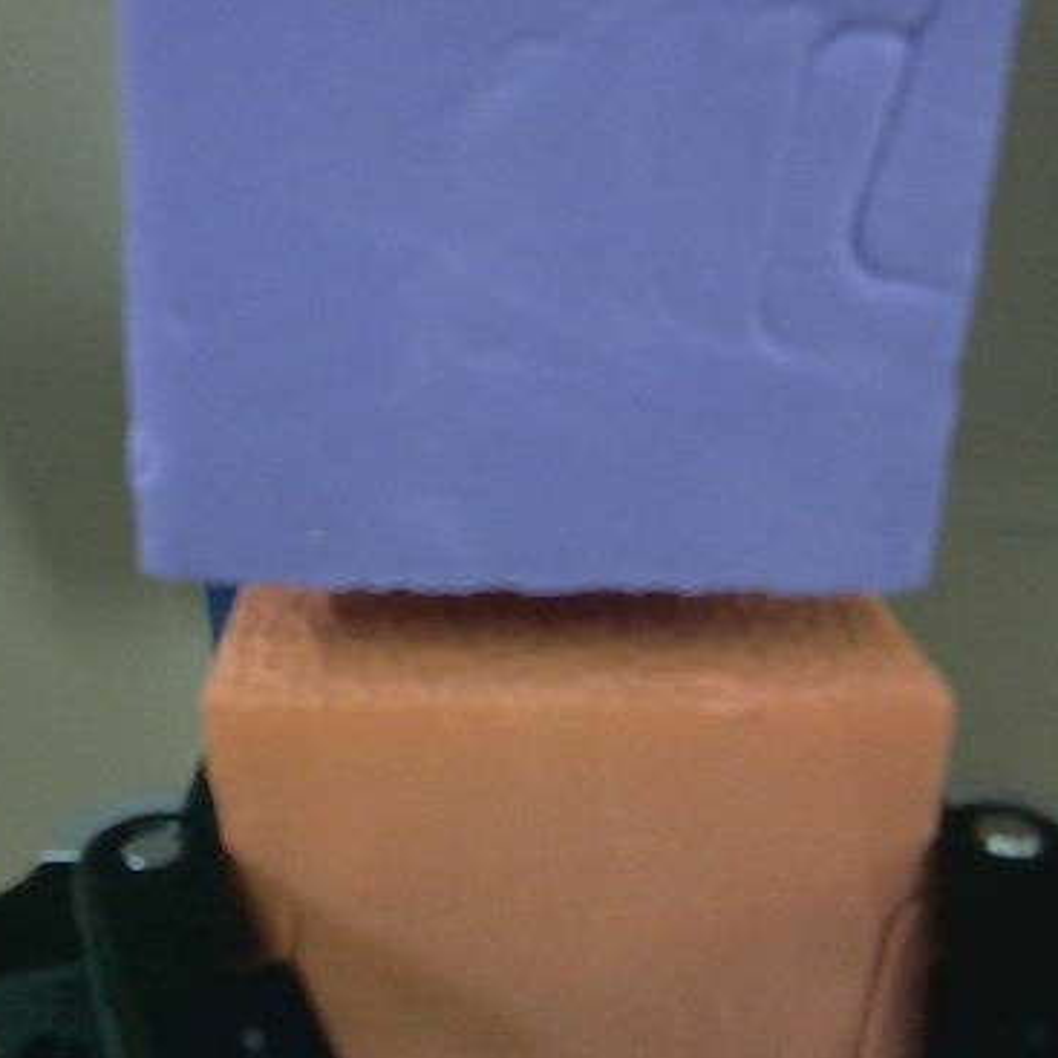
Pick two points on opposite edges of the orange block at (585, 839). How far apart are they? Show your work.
Real size ≈ 5.5 cm
Opposite edges: (220, 832), (926, 846)
Size in the image = √((926 - 220)² + (846 - 832)²) = 706 px
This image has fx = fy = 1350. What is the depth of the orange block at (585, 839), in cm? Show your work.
Depth = focal length × real size / size in the image = 1350 × 5.5 / 706 = 10.5 cm
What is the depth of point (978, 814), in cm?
10.9
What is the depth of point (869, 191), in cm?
8.9
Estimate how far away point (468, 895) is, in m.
0.108
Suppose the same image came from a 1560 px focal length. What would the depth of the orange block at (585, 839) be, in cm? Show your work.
Depth = focal length × real size / size in the image = 1560 × 5.5 / 706 = 12.2 cm
